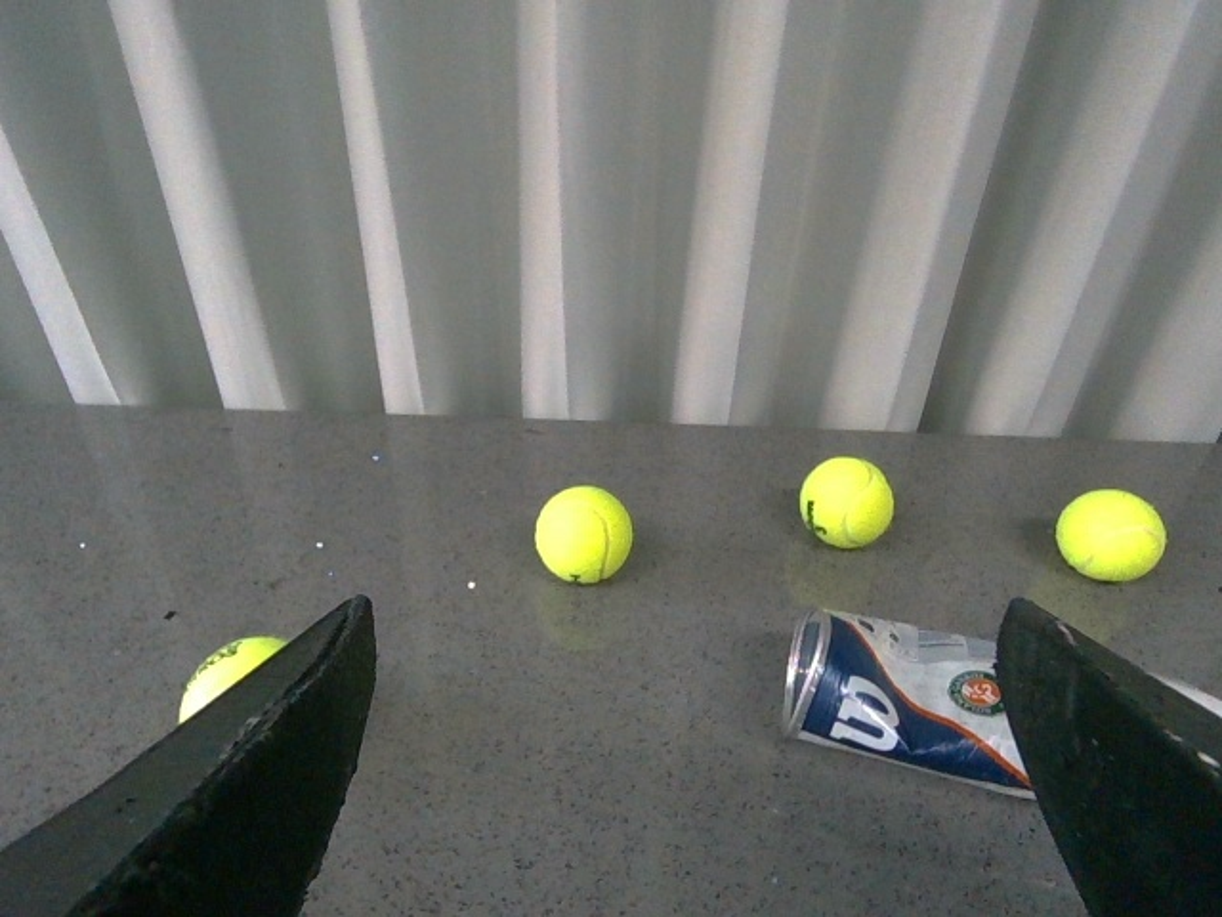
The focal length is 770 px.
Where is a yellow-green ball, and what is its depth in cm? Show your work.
Location: (846, 501)
Opposite edges: (800, 502), (892, 502)
Span in the image = 892 - 800 = 92 px
Real span ≈ 6.6 cm
Depth = focal length * real span / span in the image = 770 * 6.6 / 92 = 55.2 cm
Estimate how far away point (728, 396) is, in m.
0.729
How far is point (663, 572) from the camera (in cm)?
55.2
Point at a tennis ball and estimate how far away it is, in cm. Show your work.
Location: (583, 530)
Opposite edges: (583, 486), (583, 583)
Span in the image = 583 - 486 = 97 px
Real span ≈ 6.6 cm
Depth = focal length * real span / span in the image = 770 * 6.6 / 97 = 52.4 cm
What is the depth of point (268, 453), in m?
0.668
